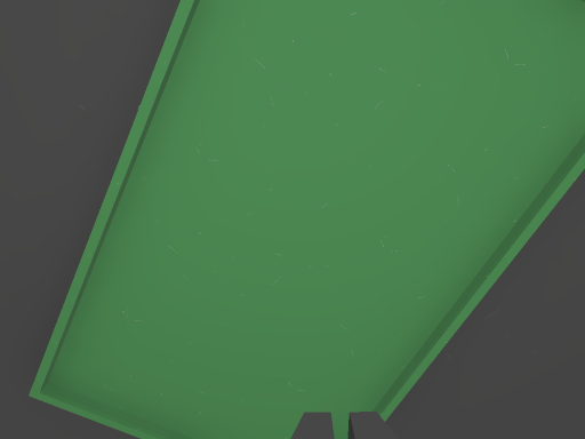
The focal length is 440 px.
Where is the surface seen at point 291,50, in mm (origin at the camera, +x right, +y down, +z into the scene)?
(0, -73, 188)

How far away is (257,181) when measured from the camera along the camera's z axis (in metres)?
0.209

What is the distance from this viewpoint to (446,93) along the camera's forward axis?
0.194m

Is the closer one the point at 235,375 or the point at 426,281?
the point at 426,281

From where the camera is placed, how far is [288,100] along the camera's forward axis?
19.6 centimetres

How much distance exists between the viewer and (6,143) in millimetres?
208

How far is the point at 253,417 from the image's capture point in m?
0.263

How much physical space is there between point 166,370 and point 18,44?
0.593 feet

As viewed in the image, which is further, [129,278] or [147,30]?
[129,278]

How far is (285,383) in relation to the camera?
253mm

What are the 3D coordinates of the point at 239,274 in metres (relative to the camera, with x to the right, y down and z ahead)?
(-0.028, 0.029, 0.228)

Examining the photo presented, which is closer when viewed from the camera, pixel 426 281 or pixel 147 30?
pixel 147 30

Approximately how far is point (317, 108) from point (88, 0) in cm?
10.7

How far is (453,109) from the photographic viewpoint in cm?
19.6

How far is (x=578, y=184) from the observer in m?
0.211

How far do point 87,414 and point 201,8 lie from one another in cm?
22.7

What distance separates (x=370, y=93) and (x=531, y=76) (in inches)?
2.76
